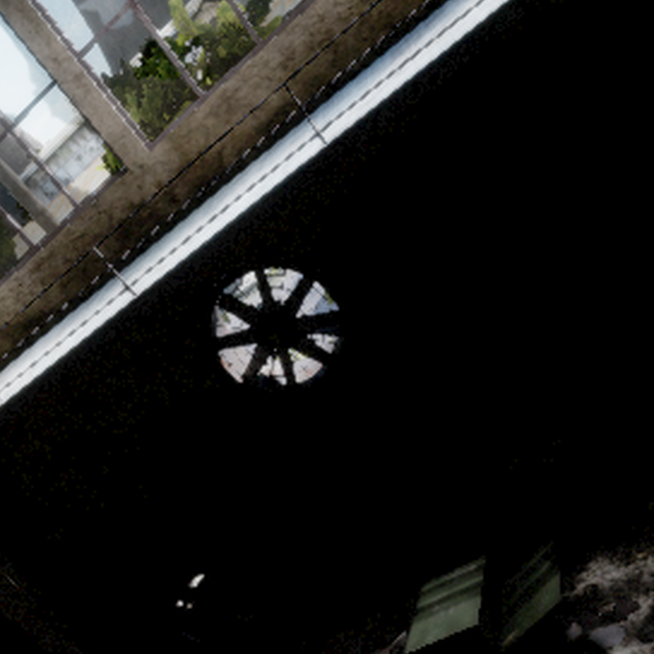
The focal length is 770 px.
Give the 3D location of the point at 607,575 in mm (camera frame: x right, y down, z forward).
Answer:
(2507, 2268, 6847)

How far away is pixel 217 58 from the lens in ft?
79.7

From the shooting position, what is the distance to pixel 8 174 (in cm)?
1528

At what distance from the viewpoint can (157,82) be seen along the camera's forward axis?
2445 centimetres

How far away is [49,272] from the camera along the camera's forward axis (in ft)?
36.7

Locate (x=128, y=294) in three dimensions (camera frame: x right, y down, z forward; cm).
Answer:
(-234, -31, 909)

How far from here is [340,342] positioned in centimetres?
1177

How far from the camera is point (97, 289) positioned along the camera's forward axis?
37.0ft

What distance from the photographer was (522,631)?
599 cm

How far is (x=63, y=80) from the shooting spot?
1019 cm

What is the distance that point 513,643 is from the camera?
19.6ft

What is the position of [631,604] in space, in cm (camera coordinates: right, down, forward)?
(257, 238, 643)
